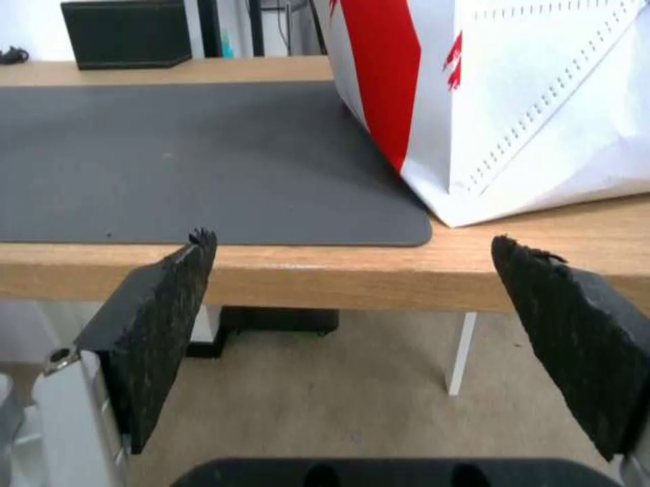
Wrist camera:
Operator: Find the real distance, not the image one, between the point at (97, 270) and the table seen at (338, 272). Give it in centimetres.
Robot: It's about 16.9 centimetres.
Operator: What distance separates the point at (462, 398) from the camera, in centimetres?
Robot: About 104.5 centimetres from the camera.
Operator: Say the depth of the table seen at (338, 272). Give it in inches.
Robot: It's 8.3 inches away.
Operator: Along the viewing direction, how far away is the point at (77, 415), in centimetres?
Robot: The point at (77, 415) sits about 6.2 centimetres away.
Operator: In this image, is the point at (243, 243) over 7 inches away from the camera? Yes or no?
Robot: Yes.
